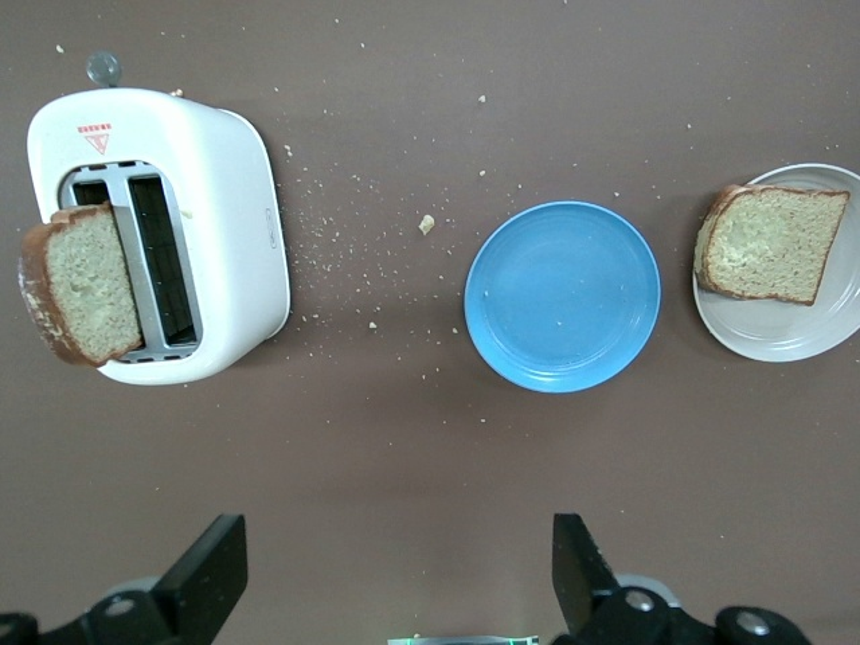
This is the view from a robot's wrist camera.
> In its own camera frame, must the tool tip rise or drop to point straight at the blue plate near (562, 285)?
up
> what's the in-plane offset to the toaster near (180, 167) from the tool tip's line
[cm] Leave out the unit. Positive means left and up.
17.1, 15.8
> How far forward of the tool tip is the blue plate, along the tool axis, in cm? Leave out the unit.
38.4
> offset fingertips→the slice near (73, 272), gripper frame, all three axes
[cm] Leave out the unit. Count left and up and forward as positive.
23.0, 8.4, 18.5
> Need the left-right offset of the blue plate wrt the fingertips. [cm] Leave out the unit. Positive means left.
-14.2
